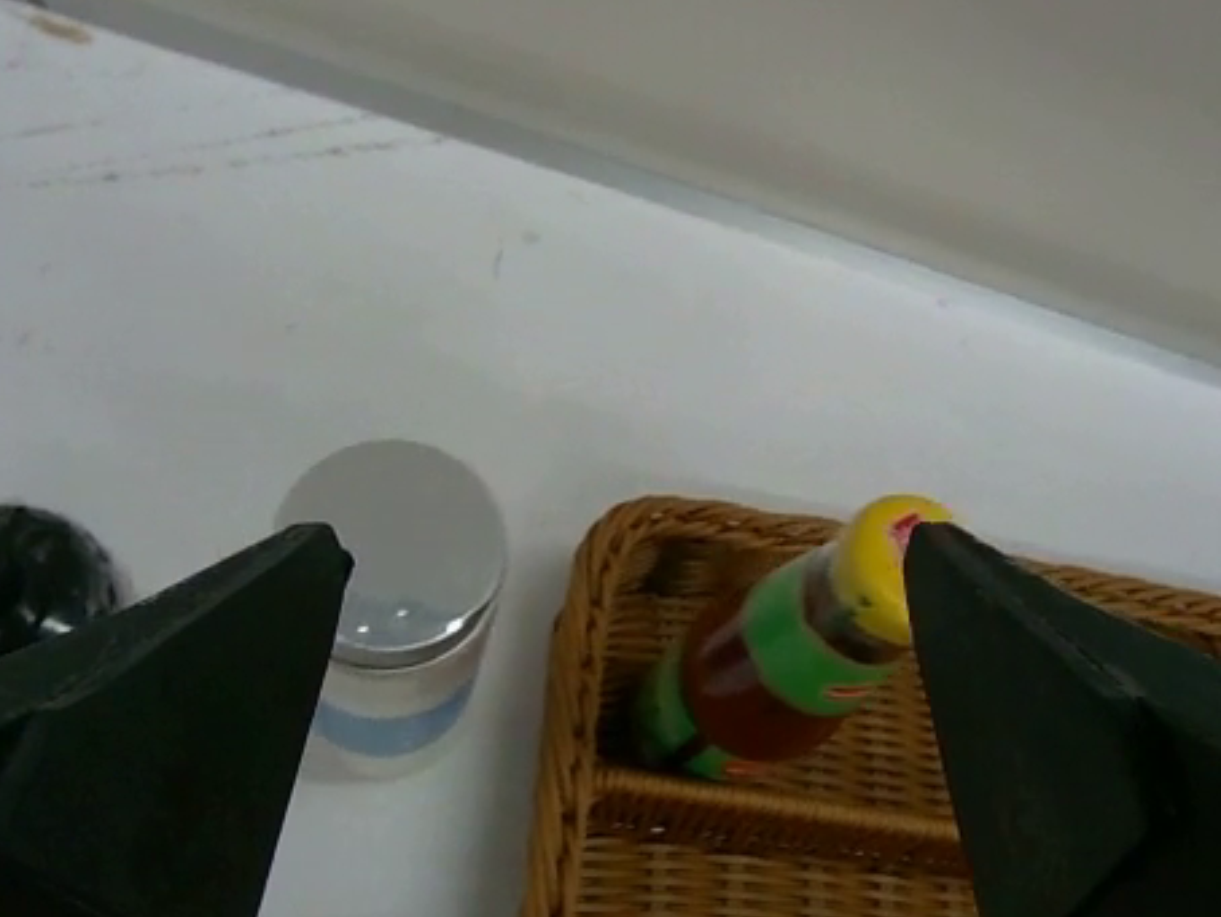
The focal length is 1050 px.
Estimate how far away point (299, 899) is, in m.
0.350
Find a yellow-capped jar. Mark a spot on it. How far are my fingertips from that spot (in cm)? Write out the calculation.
Where the fingertips would meet: at (619, 549), depth: about 14.9 cm
Yellow-capped jar: at (783, 660), depth: about 26.9 cm
Ahead = object depth - fingertip depth = 26.9 - 14.9 = 12.0 cm
Right of the fingertips: about 3.8 cm
Down from the fingertips: about 4.2 cm
Distance = sqrt(ahead^2 + right^2 + down^2) = sqrt(12.0^2 + 3.8^2 + 4.2^2) = 13.3 cm
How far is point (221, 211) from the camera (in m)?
0.471
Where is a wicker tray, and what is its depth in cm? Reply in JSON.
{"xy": [789, 915], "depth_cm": 37.7}
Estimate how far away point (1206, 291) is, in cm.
55.3
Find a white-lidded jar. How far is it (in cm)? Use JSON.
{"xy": [418, 523], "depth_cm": 26.5}
